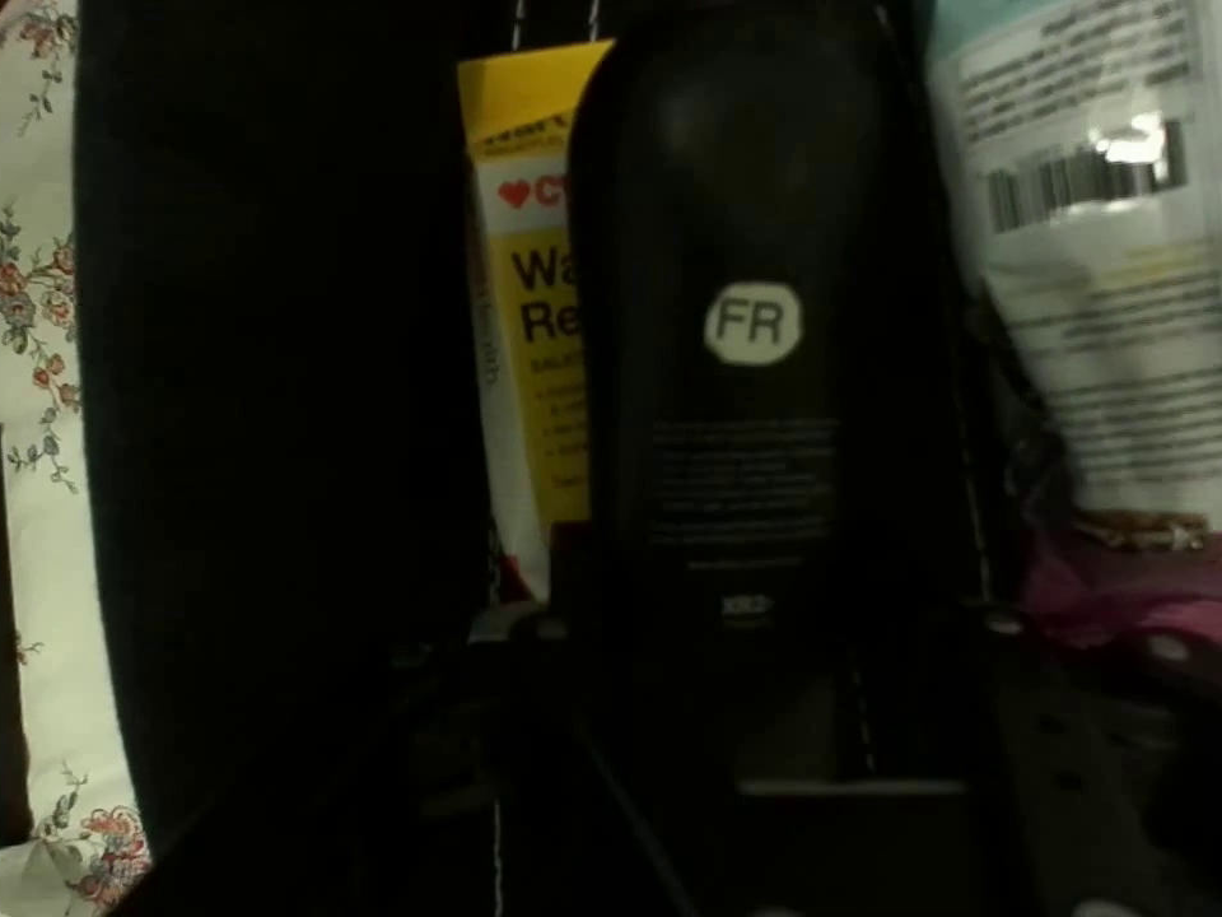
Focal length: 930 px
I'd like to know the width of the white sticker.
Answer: 1.4 cm
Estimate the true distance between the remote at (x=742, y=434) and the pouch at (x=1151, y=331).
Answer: 5.6 cm
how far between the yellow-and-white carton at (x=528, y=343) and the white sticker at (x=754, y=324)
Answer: 4.3 cm
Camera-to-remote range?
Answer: 13.8 cm
